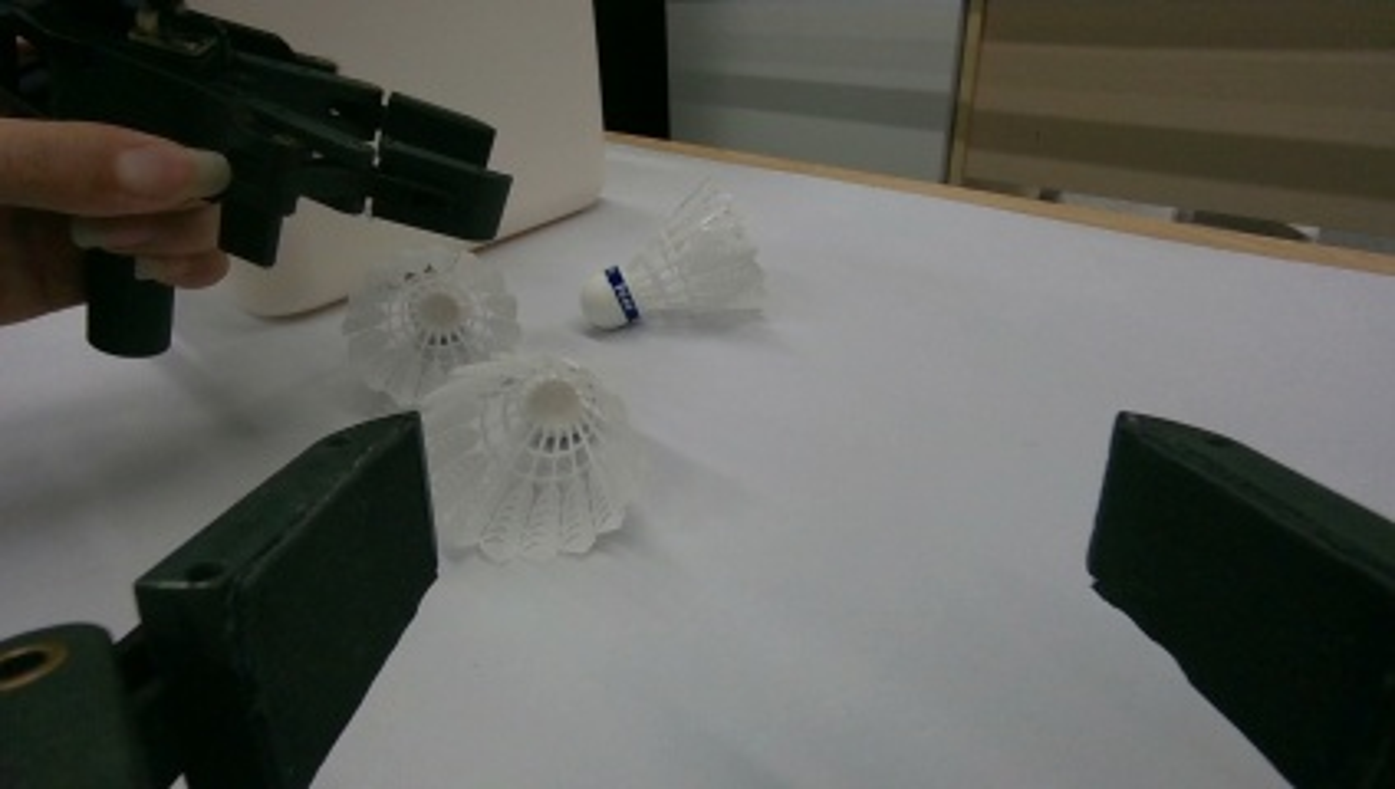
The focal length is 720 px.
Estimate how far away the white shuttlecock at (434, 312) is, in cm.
27.6
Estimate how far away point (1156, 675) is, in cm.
16.3
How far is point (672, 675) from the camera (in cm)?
17.1
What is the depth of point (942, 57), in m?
1.382
